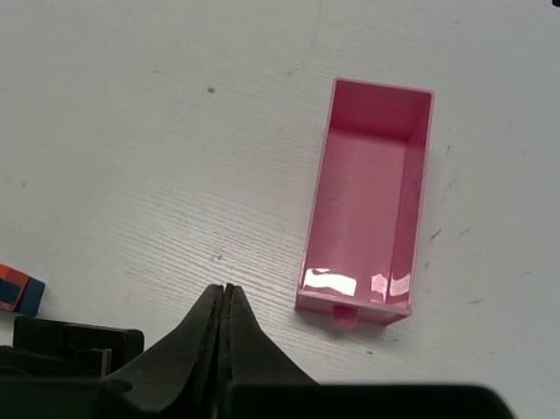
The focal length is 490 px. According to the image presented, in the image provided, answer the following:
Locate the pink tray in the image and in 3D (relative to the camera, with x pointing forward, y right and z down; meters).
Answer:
(368, 206), at (0.415, 0.073, -0.002)

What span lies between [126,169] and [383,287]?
241 mm

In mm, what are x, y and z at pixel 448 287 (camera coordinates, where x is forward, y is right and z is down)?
(394, 133, 63)

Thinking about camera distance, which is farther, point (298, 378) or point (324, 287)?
point (324, 287)

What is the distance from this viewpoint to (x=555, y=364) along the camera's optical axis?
375 mm

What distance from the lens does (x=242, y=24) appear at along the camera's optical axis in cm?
47.9

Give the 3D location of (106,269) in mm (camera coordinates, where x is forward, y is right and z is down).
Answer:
(398, -145, 50)

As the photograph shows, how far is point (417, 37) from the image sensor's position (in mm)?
474

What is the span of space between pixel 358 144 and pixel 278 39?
13.1 centimetres

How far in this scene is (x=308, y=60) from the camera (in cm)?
46.5

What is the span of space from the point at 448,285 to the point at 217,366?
1.124 ft

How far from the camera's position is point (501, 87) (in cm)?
45.5

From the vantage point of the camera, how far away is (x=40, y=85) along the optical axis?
45.8 centimetres

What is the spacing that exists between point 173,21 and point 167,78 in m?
0.06

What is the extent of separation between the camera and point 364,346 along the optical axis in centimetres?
37.8

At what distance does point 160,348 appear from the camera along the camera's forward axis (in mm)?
93

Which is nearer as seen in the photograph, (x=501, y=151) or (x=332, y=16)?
(x=501, y=151)
